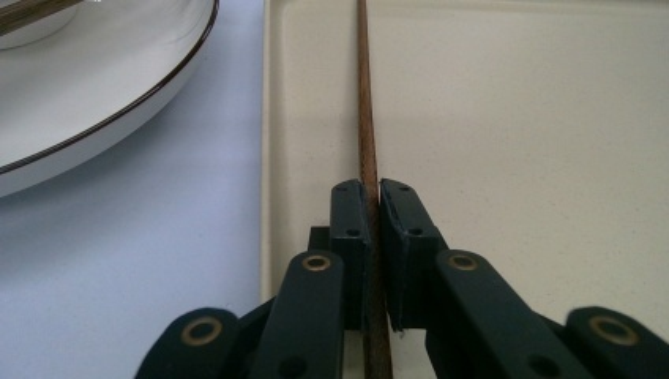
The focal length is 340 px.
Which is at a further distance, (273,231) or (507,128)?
(507,128)

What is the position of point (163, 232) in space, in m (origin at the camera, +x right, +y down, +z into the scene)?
(-0.055, 0.014, 0.110)

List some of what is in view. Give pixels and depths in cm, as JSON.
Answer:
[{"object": "thin brown chopstick", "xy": [366, 119], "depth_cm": 13.8}, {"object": "plate", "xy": [93, 93], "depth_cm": 13.0}]

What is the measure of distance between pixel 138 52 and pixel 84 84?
2.5 centimetres

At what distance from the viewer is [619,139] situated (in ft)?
0.506

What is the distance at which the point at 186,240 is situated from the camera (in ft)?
0.359

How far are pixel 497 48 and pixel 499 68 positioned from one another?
0.018 meters

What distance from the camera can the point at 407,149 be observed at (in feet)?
0.449

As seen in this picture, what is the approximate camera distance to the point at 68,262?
0.333ft

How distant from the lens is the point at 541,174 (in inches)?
5.42

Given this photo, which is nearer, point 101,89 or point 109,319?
point 109,319

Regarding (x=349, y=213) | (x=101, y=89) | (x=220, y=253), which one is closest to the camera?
(x=349, y=213)

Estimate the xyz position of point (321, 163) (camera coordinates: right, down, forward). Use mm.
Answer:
(-5, -10, 128)

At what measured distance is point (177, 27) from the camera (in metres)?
0.149

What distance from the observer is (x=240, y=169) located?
126 millimetres

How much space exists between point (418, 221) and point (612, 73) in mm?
178

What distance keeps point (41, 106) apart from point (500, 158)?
0.177 m

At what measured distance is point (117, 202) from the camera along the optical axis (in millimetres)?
114
